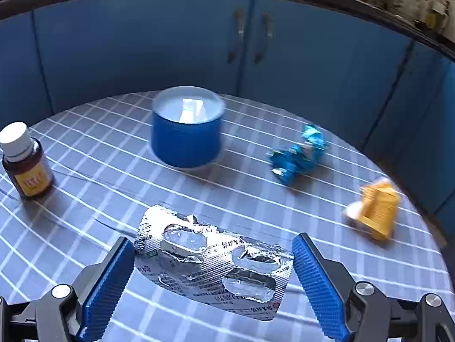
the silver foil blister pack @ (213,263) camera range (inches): 4.2
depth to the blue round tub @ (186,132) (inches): 9.3
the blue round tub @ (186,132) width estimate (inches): 2.7
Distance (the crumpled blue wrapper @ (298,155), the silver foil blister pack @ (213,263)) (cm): 18.1
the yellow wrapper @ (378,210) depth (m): 0.217
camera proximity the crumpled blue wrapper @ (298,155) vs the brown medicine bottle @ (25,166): brown medicine bottle
